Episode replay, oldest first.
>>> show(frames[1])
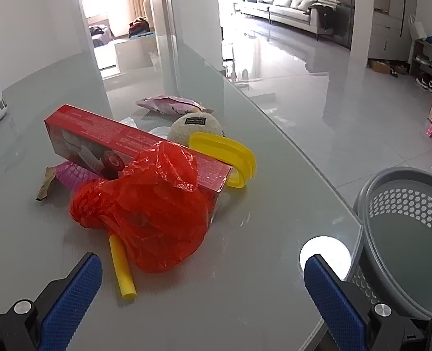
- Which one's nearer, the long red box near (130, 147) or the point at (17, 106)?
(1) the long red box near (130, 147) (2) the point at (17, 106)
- (1) the long red box near (130, 147)
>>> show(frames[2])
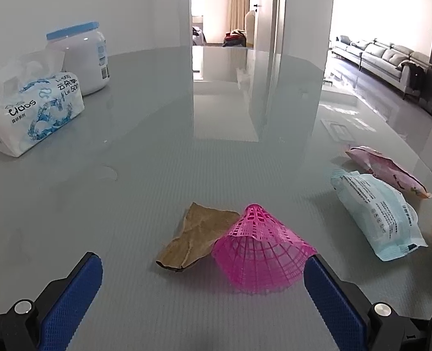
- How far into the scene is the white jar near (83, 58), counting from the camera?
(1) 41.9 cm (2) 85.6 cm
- (1) 41.9 cm
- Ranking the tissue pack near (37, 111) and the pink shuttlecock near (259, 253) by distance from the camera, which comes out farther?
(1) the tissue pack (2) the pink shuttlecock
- (1) the tissue pack
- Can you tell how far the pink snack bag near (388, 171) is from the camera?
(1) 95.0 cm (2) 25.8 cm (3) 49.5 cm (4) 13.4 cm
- (2) 25.8 cm
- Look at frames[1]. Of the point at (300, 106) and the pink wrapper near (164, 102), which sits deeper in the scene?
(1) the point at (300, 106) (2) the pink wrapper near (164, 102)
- (1) the point at (300, 106)
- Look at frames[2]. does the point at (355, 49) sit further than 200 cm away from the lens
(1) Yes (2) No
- (1) Yes
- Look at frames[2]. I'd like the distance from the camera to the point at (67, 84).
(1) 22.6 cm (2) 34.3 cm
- (2) 34.3 cm
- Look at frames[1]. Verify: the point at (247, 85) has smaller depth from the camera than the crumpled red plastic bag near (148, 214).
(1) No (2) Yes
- (1) No
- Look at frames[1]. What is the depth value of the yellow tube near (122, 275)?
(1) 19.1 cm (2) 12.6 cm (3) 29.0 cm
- (1) 19.1 cm
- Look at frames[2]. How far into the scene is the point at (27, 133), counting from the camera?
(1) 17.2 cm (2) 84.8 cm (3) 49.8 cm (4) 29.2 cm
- (4) 29.2 cm
